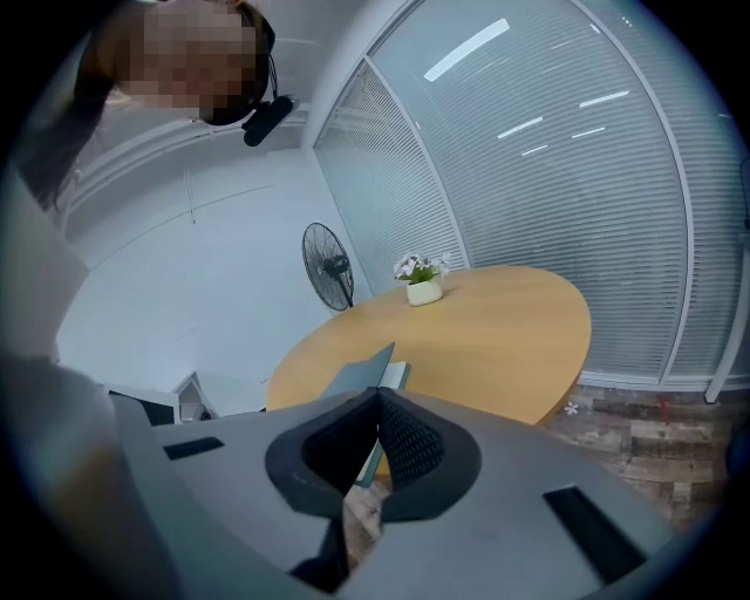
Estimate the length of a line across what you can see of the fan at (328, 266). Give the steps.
Real size ≈ 38.5 cm
Opposite edges: (307, 272), (349, 261)
Size in pixels = √((349 − 307)² + (272 − 261)²) = 43 px
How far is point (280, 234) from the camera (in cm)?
156.0
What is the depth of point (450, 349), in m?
0.314
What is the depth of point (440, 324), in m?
0.425
